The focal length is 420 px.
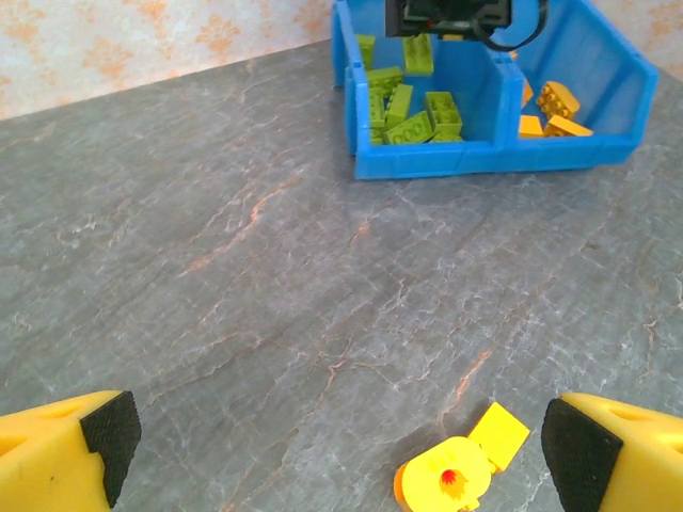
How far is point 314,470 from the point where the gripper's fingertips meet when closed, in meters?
0.242

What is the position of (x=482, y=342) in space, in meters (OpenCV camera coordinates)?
(0.128, 0.075, 0.364)

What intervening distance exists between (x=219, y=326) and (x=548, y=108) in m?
0.483

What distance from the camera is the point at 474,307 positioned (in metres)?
0.384

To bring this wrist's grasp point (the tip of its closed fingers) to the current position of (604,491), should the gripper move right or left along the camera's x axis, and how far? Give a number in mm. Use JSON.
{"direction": "right", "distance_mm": 47}

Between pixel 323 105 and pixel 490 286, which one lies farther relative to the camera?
pixel 323 105

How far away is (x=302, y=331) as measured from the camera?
365 millimetres

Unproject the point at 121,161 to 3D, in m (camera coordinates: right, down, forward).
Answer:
(-0.245, -0.109, 0.474)

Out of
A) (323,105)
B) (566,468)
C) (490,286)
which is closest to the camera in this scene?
(566,468)

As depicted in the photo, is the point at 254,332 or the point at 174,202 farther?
the point at 174,202

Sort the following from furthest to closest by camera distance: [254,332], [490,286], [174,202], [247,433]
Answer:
[174,202] > [490,286] > [254,332] > [247,433]

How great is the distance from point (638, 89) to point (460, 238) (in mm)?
240

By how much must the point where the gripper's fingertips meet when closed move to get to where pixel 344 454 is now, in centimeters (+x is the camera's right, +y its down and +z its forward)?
(0.5, 11.2, 21.6)

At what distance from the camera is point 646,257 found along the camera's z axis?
0.424m

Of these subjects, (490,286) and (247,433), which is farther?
(490,286)

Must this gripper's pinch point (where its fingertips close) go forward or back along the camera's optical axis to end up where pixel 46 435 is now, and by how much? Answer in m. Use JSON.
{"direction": "back", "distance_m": 0.025}

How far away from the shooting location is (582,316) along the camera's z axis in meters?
0.383

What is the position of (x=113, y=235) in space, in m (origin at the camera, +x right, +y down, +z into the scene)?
(-0.222, -0.022, 0.416)

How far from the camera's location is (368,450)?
0.312 m

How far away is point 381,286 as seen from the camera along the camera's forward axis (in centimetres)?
39.3

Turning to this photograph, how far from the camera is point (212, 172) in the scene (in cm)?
47.0

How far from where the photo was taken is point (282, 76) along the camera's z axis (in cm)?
57.9

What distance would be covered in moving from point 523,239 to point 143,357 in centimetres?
37.7

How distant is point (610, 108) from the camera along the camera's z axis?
0.464 meters

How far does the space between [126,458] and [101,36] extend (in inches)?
22.46

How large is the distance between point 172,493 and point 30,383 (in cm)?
14.9

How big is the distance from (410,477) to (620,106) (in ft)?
1.449
